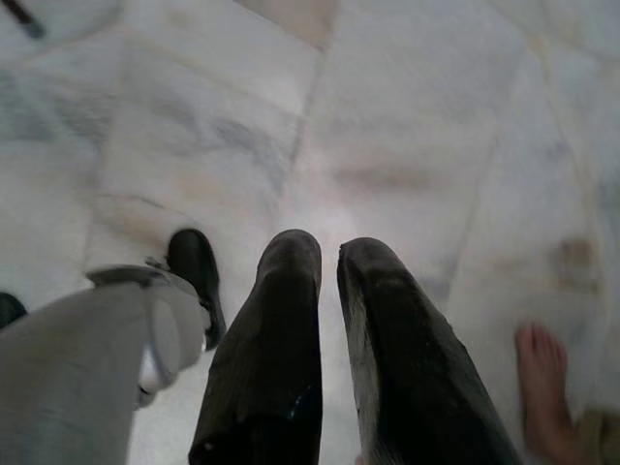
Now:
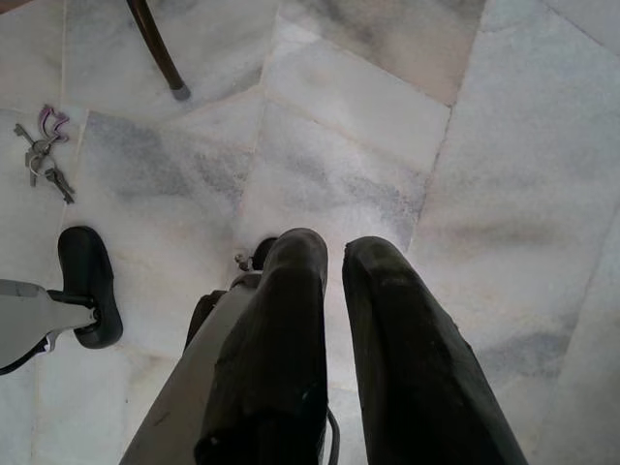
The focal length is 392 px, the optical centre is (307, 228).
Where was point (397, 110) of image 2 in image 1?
[266, 52]
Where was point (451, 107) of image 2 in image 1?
[322, 49]
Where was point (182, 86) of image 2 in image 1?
[33, 22]
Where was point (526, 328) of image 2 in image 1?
hidden
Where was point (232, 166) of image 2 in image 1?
[94, 109]
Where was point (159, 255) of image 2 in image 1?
[19, 203]
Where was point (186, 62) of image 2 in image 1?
out of view
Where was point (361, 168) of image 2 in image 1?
[231, 111]
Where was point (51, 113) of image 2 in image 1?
out of view
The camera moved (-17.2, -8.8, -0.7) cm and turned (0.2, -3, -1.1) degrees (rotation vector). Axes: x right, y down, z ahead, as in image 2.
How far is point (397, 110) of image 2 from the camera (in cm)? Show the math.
Same point in image 1: (266, 52)
Lens distortion: small
Corrected for the turn = (266, 52) rotated by (-0.2, 3, 1.1) degrees = (290, 54)
Shift in x = 290 - 397 = -107 px
Pixels from centre = 290 - 307 = -17 px
Depth = (focal length · move right - pixels from centre · move ahead) / shift = (392 · (-17.2) - (-17) · (-0.7)) / (-107) = (-6742.4 - 11.9) / (-107) = -6754.3 / (-107) = 63.1 cm
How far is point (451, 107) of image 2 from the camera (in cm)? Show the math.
Same point in image 1: (322, 49)
Lens distortion: small
Corrected for the turn = (322, 49) rotated by (-0.2, 3, 1.1) degrees = (346, 51)
Shift in x = 346 - 451 = -105 px
Pixels from centre = 346 - 307 = 39 px
Depth = (focal length · move right - pixels from centre · move ahead) / shift = (392 · (-17.2) - 39 · (-0.7)) / (-105) = (-6742.4 - (-27.3)) / (-105) = -6715.1 / (-105) = 64.0 cm
